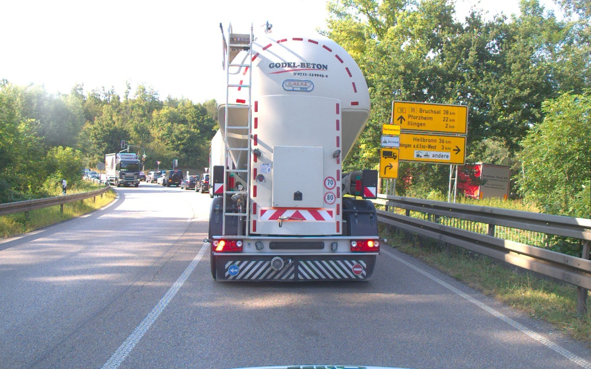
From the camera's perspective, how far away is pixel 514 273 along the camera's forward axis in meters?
8.25

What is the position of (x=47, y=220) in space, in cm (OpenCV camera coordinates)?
(-859, 127, 1689)

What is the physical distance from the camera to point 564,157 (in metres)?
14.5

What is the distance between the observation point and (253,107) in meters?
7.36

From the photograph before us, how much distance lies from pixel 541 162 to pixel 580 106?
208 centimetres

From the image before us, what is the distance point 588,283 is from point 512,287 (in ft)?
5.31

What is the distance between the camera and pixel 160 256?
9775 mm

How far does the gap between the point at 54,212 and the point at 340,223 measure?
15670 millimetres

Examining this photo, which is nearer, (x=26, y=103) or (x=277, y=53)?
(x=277, y=53)

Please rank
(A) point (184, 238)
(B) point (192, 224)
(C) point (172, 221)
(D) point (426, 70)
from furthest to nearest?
(D) point (426, 70) → (C) point (172, 221) → (B) point (192, 224) → (A) point (184, 238)

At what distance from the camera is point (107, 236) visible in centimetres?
1332

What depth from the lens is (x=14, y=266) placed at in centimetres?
856

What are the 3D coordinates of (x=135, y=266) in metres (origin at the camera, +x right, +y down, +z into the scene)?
(-2.84, 1.40, 8.57)

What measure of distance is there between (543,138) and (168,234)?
1154 cm

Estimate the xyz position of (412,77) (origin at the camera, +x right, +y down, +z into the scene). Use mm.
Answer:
(5336, -4732, 23737)

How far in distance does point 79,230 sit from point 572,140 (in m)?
14.7

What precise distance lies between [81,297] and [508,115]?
21.6m

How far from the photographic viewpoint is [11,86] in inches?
1828

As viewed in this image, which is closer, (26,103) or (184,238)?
(184,238)

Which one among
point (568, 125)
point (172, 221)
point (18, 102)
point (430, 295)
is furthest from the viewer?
point (18, 102)

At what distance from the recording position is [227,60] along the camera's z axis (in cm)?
771

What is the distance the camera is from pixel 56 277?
7.72m

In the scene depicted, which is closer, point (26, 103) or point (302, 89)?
point (302, 89)
